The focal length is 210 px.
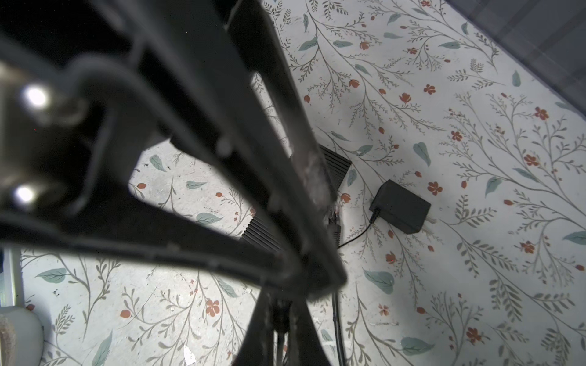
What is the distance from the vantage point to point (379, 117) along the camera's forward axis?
28.6cm

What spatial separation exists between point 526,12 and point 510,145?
0.211m

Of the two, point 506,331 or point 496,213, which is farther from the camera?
point 496,213

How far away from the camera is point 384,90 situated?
0.300 metres

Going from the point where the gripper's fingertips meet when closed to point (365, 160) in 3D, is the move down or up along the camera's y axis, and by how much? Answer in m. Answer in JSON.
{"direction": "up", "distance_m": 0.072}

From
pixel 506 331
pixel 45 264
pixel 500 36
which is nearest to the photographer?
pixel 506 331

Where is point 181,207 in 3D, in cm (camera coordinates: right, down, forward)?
(-12.3, 3.3, 25.2)

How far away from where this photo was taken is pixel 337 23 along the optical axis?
345 mm

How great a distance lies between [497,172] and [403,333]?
0.218 meters

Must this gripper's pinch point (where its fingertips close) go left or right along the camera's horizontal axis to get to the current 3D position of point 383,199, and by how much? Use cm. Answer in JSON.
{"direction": "right", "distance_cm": 11.2}

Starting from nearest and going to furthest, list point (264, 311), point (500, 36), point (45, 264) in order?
point (264, 311) < point (45, 264) < point (500, 36)

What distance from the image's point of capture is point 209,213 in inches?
9.80

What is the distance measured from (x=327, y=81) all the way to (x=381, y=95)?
8.0cm

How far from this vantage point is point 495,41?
0.329m

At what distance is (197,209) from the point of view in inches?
9.87

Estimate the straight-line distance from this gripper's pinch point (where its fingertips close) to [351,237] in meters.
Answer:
0.164

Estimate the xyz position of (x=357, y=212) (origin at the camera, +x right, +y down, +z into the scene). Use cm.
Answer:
(9.0, 3.8, 24.5)

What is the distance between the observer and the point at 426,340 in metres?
0.203

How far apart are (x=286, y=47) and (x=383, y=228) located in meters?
0.290

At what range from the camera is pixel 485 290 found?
21.5 cm

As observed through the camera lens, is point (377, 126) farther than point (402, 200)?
Yes

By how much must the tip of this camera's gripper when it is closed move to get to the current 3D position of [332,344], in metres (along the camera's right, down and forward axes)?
(0.051, 0.103, 0.109)

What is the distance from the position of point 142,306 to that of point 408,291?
0.922 ft

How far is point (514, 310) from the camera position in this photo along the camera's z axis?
0.687 ft

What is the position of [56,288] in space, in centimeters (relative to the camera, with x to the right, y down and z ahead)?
(-24.8, 11.4, 22.6)

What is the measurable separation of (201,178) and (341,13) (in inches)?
13.68

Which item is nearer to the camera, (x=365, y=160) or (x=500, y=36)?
(x=365, y=160)
